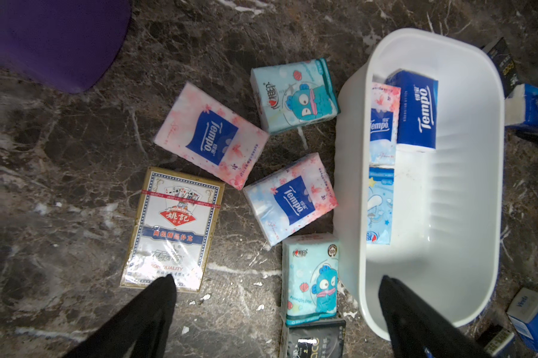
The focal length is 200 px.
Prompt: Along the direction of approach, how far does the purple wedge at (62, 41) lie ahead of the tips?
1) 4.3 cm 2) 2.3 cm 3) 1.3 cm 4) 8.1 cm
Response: 4)

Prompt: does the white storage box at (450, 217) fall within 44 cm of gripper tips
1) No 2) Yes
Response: 2)

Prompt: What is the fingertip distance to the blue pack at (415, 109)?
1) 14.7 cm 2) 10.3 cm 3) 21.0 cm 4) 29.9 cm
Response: 3)

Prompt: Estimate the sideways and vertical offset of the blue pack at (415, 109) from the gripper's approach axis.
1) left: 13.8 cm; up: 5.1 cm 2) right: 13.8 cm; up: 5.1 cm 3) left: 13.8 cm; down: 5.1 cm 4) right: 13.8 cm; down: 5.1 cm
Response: 2)

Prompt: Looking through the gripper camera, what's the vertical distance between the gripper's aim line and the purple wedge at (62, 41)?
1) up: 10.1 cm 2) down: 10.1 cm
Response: 1)

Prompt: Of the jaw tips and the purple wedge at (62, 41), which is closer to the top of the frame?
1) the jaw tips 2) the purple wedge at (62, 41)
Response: 2)

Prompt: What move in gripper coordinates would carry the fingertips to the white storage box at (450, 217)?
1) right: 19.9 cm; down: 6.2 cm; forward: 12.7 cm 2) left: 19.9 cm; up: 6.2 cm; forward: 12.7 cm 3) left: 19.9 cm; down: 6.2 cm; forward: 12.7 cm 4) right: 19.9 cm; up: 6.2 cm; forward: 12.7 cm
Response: 1)

